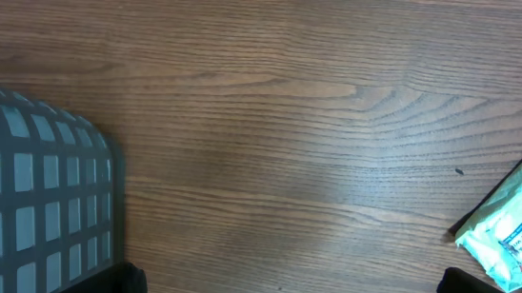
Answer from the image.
(1) Do the jaws appear to the right of the grey grid basket at pixel [50, 156]? True or false?
Solution: true
(2) If we drive the gripper forward 50 mm, do the fingertips stop short of the point where they'd be even with the grey grid basket at pixel [50, 156]? True or false?
Solution: true
